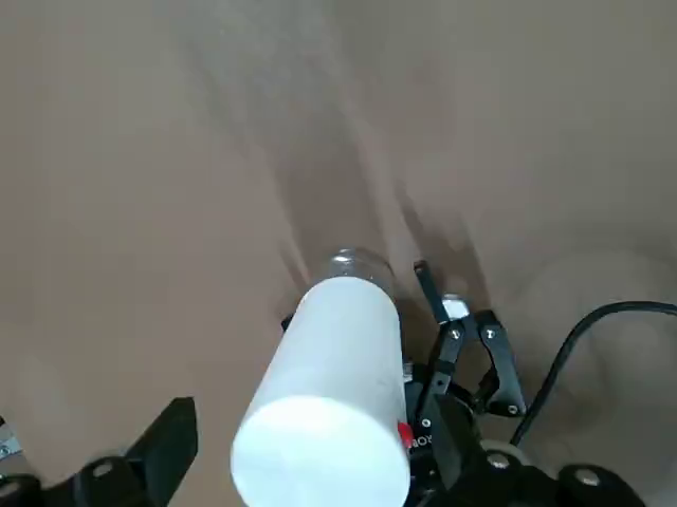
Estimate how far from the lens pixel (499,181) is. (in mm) The depth at pixel (499,181) is 265 mm.
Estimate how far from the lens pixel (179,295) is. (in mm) The depth at pixel (179,295) is 309 mm.
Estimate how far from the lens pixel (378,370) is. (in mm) The depth at pixel (378,370) is 147 mm.
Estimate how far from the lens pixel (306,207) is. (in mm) The depth at pixel (306,207) is 282 mm.
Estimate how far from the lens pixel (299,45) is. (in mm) The depth at pixel (299,45) is 255 mm.
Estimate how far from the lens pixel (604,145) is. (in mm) The depth at pixel (604,145) is 253 mm.
